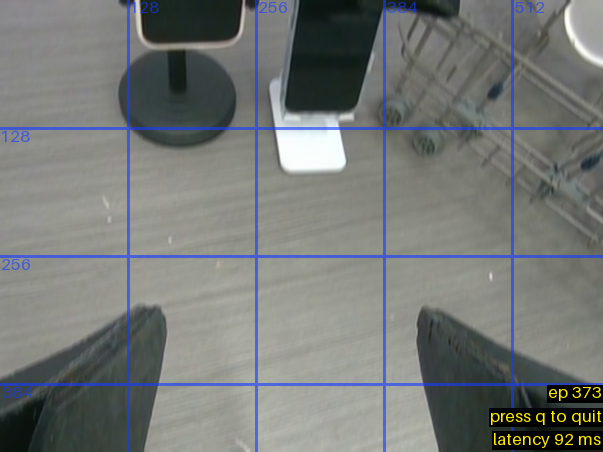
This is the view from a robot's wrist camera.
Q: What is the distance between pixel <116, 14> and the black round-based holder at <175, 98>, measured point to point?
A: 13.6 centimeters
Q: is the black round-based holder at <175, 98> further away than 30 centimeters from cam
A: yep
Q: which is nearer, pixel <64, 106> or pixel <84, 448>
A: pixel <84, 448>
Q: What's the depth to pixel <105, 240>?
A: 43.1 centimeters
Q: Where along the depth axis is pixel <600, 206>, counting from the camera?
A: 54.2 centimeters
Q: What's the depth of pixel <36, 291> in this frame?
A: 40.2 centimeters
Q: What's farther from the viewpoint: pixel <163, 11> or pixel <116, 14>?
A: pixel <116, 14>
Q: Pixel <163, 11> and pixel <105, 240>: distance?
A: 19.5 centimeters
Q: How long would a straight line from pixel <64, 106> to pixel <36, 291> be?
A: 18.3 centimeters
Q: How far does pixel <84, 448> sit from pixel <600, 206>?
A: 58.5 centimeters
